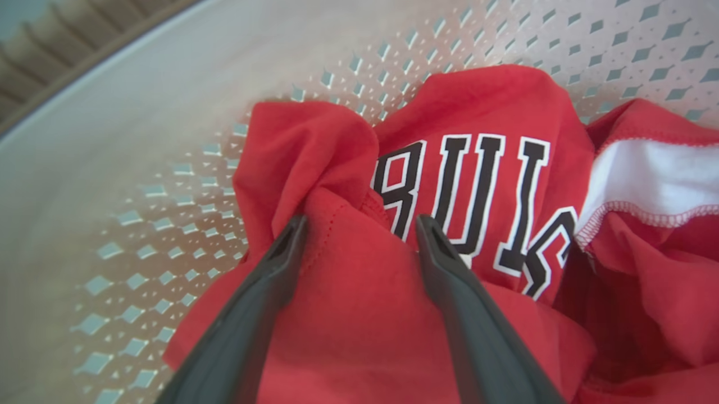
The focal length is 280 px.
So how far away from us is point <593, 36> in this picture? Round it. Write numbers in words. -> Fourteen centimetres.
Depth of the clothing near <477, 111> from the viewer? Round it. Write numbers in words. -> Sixteen centimetres.
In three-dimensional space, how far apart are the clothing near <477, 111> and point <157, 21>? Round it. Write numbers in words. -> Fifteen centimetres.
